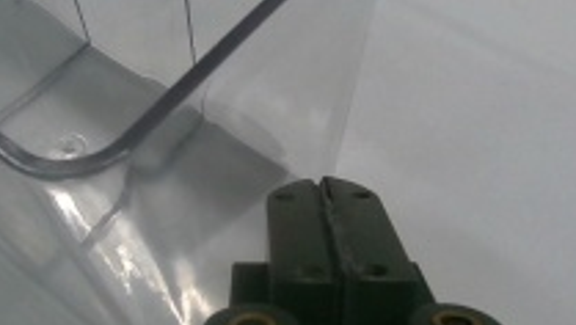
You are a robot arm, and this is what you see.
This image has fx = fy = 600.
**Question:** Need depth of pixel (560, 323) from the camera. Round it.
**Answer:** 14 cm.

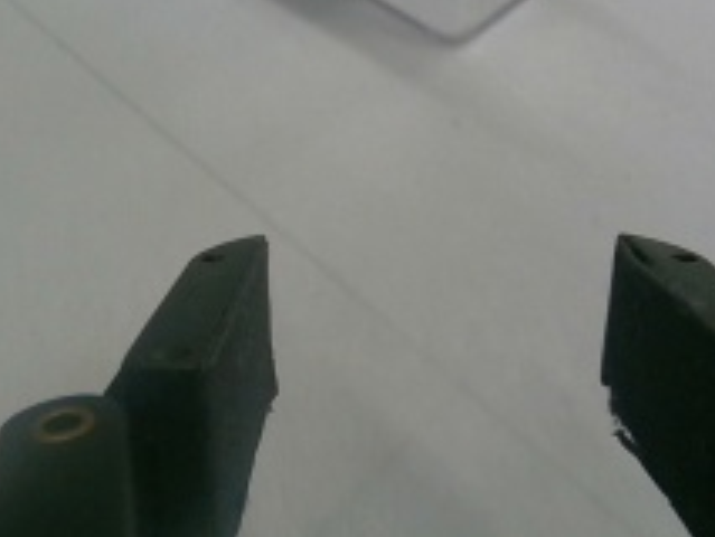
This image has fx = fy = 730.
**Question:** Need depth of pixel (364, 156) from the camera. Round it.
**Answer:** 21 cm.

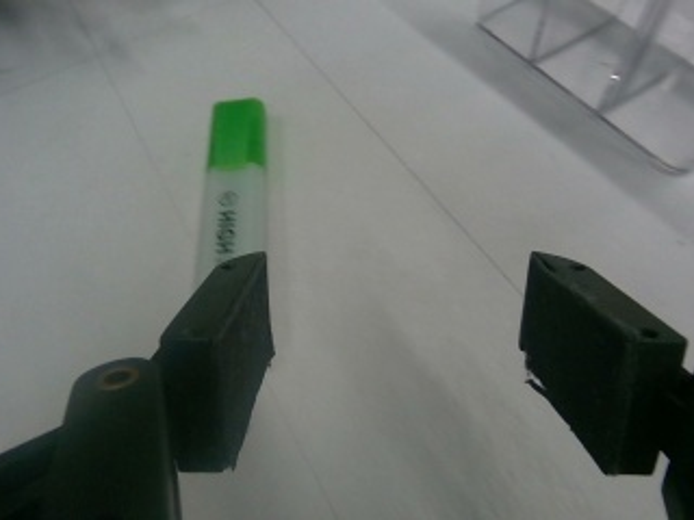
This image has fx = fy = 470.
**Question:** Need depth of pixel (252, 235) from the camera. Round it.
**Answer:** 18 cm.

